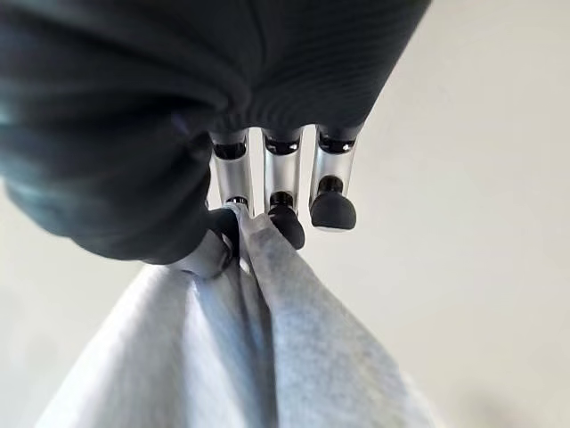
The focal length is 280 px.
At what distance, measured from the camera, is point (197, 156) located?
0.07 m

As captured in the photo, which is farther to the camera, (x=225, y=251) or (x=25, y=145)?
(x=225, y=251)

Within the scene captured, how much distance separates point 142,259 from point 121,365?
0.03 meters

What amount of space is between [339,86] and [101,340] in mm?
92

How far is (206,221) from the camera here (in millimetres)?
86

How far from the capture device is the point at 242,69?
0.191 ft

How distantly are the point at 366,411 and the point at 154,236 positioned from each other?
0.202 feet

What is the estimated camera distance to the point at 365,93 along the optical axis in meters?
0.07

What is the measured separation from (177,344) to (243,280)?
0.093 ft

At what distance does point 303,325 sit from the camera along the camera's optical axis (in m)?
0.08

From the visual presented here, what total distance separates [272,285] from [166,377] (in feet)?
0.12

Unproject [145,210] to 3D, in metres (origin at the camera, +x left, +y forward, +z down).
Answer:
(0.027, 0.060, -0.004)

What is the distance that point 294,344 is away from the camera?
72 mm

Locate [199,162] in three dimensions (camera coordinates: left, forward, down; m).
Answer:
(0.017, 0.066, -0.015)

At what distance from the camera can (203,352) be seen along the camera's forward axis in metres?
0.08

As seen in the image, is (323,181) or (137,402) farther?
(323,181)

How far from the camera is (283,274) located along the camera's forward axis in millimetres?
90

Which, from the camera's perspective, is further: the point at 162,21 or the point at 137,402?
the point at 137,402

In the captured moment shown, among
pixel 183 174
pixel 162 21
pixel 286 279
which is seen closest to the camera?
pixel 162 21

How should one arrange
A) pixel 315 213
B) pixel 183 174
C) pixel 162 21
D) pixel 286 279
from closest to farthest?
1. pixel 162 21
2. pixel 183 174
3. pixel 286 279
4. pixel 315 213

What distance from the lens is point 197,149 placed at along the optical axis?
6.4 centimetres

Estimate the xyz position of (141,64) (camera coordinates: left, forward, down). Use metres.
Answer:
(0.021, 0.044, -0.026)
